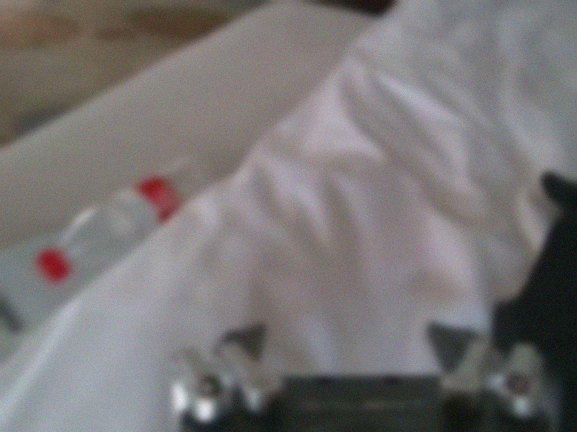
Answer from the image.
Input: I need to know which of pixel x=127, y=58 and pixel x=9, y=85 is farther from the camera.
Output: Pixel x=127, y=58, by depth.
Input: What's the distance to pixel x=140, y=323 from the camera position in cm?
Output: It's roughly 22.5 cm from the lens.
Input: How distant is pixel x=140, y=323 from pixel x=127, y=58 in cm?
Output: That's roughly 210.5 cm.
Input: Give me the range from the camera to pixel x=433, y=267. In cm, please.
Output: Close to 30.0 cm.
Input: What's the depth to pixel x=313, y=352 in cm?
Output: It's roughly 23.6 cm from the lens.
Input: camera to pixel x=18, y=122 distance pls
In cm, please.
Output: Pixel x=18, y=122 sits about 158.5 cm away.
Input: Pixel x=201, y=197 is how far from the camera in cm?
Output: 34.1 cm or so.
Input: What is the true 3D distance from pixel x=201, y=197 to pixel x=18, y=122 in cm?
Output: Approximately 152.0 cm.
